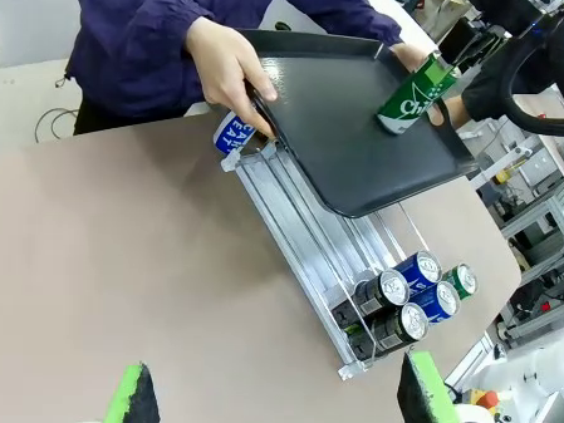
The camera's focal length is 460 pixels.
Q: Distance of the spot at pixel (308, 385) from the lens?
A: 59.0 centimeters or so.
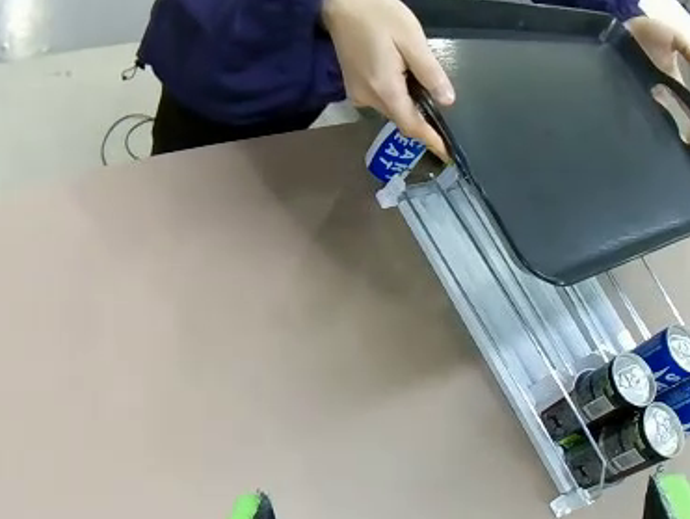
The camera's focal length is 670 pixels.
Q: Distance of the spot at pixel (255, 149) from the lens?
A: 68.0 centimeters or so.
